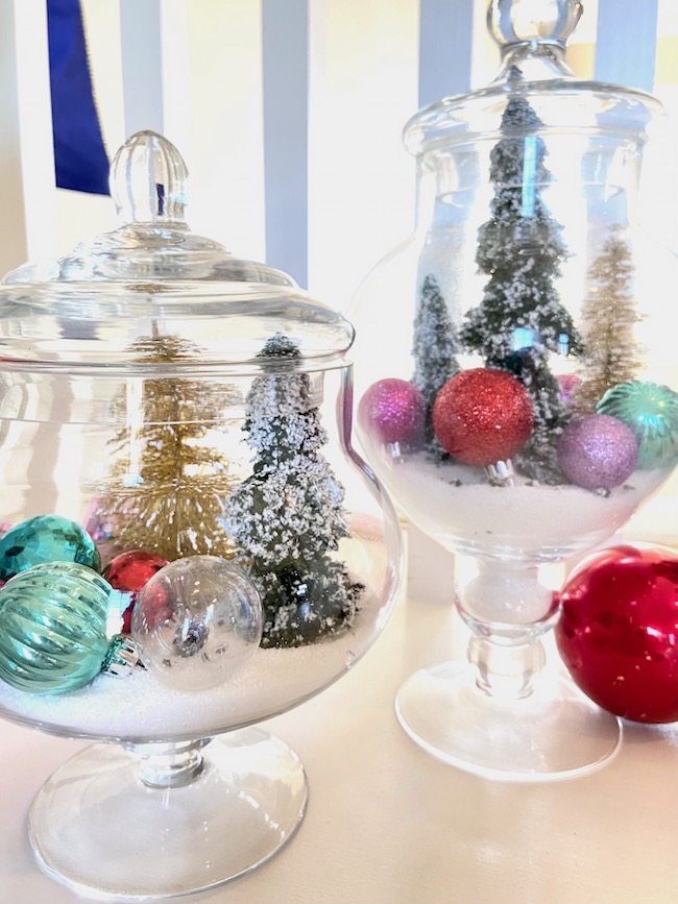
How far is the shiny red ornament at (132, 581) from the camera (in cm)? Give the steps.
Endpoints: (162, 558), (122, 633)
True size ≈ 3.5 cm
Size in pixels = √((162 - 122)² + (633 - 558)²) = 85 px
Focal length ≈ 750 px
Depth = focal length × true size / size in pixels = 750 × 3.5 / 85 = 30.9 cm
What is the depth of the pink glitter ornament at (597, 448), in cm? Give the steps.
Endpoints: (557, 452), (637, 452)
True size ≈ 4.2 cm
Size in pixels = 637 - 557 = 80 px
Depth = focal length × true size / size in pixels = 750 × 4.2 / 80 = 39.4 cm
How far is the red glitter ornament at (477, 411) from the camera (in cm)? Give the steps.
Endpoints: (432, 418), (534, 418)
True size ≈ 5.3 cm
Size in pixels = 534 - 432 = 102 px
Depth = focal length × true size / size in pixels = 750 × 5.3 / 102 = 39.0 cm
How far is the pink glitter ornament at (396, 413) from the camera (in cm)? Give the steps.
Endpoints: (390, 378), (390, 445)
True size ≈ 4.0 cm
Size in pixels = 445 - 378 = 67 px
Depth = focal length × true size / size in pixels = 750 × 4.0 / 67 = 44.8 cm
